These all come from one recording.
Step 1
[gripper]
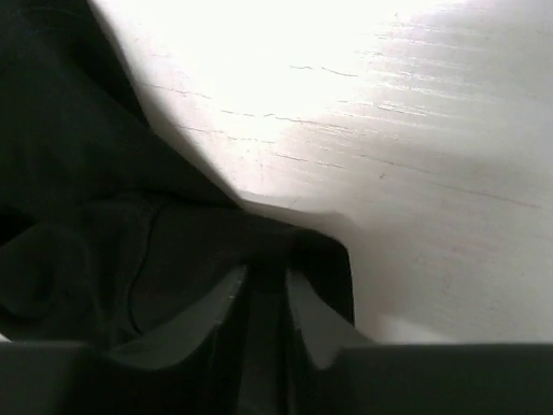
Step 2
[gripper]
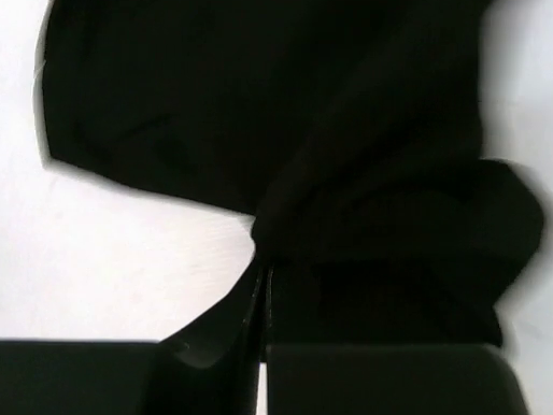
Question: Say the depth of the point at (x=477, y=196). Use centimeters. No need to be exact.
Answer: 22 cm

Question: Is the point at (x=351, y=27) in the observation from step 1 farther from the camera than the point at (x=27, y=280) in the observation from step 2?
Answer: no

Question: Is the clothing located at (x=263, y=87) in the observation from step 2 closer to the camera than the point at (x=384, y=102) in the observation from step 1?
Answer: no

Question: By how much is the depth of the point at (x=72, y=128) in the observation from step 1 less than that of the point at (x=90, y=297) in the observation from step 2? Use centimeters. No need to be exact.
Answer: 13 cm

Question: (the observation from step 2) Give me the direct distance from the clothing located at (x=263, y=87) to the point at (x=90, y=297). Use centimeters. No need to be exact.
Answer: 20 cm

